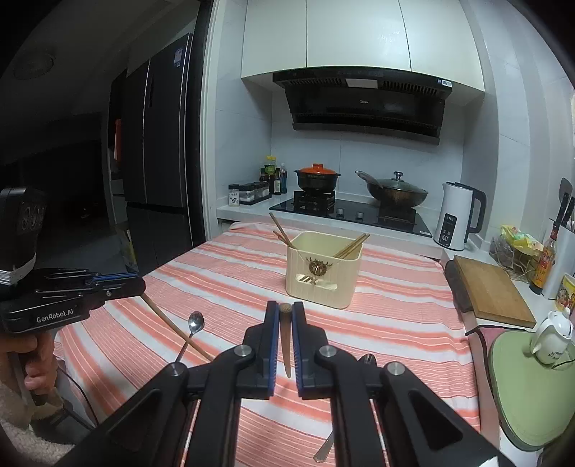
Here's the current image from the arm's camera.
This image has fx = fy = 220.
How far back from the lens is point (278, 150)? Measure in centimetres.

about 140.7 centimetres

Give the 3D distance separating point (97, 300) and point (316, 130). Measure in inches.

about 56.1 inches

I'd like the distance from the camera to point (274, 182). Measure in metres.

about 1.369 metres

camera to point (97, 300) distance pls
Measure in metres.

about 0.125 metres

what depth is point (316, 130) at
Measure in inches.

about 49.4 inches

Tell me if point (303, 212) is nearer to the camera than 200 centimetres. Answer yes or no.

yes

